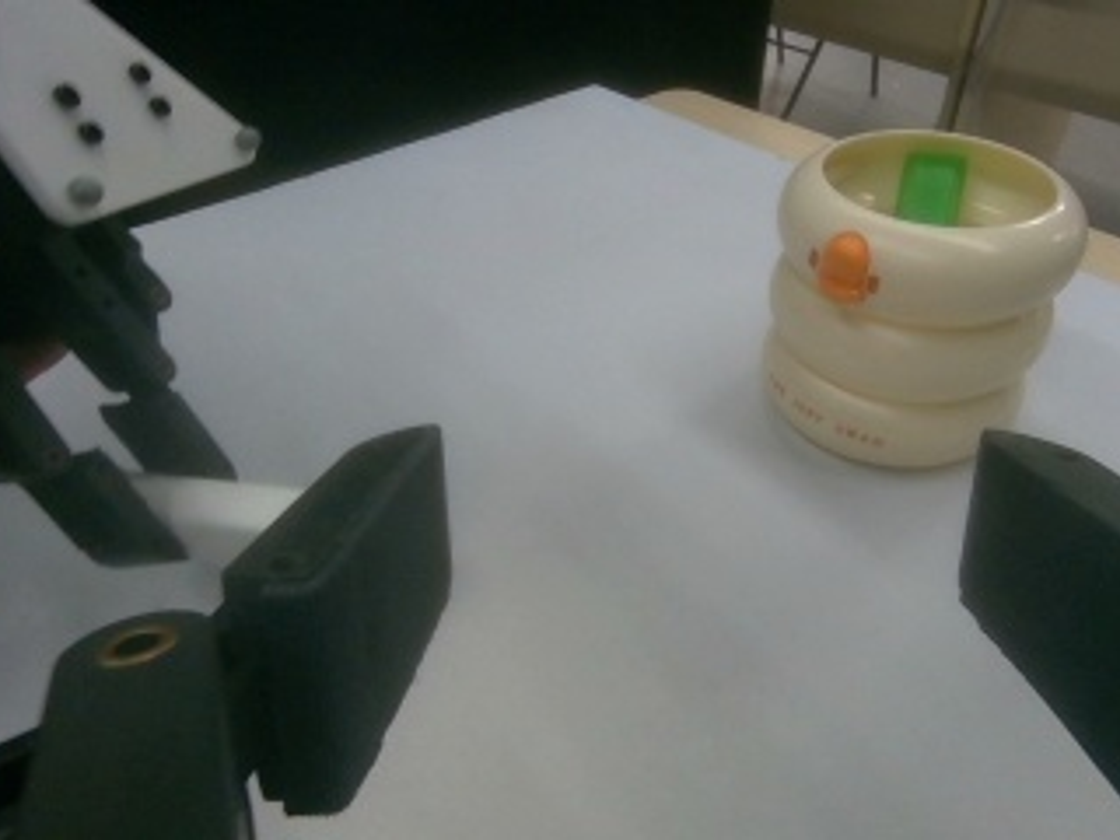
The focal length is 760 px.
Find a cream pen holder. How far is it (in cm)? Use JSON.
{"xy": [911, 306], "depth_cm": 24.2}
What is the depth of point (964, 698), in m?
0.22
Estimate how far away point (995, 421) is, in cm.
28.3
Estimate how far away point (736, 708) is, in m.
0.22
